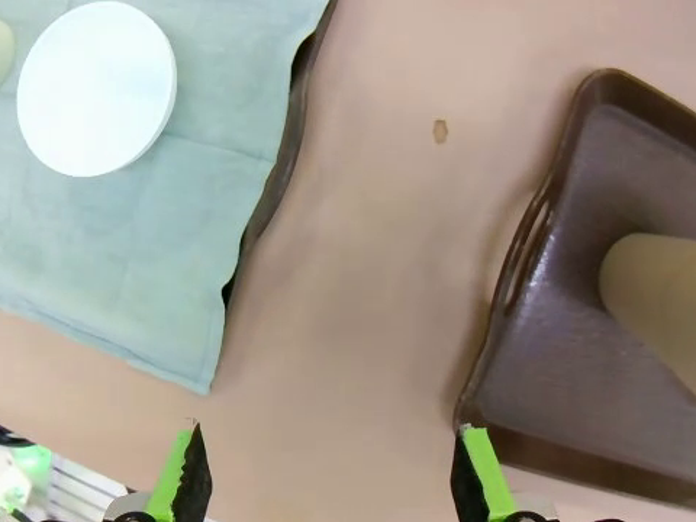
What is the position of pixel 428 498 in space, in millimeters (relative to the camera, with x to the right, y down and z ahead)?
(66, 186, 386)

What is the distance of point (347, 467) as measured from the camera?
1.276 feet

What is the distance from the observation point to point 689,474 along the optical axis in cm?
35.0

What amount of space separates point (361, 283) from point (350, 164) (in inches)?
3.16

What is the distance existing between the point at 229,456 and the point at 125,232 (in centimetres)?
19.6

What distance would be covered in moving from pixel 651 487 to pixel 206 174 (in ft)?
1.32

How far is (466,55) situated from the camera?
1.059 ft

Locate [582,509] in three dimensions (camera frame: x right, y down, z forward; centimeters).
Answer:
(19.6, 19.8, 37.1)

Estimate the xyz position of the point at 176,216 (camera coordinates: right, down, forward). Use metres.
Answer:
(-0.112, -0.030, 0.335)

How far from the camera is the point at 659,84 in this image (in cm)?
30.7

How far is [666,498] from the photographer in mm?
338

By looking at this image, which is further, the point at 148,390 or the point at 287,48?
the point at 148,390

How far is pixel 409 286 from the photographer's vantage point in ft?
1.17

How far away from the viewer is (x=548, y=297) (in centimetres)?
34.2

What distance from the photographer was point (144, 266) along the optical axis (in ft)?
1.14

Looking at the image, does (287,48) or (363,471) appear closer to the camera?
(287,48)

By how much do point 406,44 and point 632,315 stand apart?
0.22 m

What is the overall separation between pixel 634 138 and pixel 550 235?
0.09m

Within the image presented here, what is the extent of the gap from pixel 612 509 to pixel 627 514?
0.02 metres

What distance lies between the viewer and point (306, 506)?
402mm

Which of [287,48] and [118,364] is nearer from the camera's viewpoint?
[287,48]
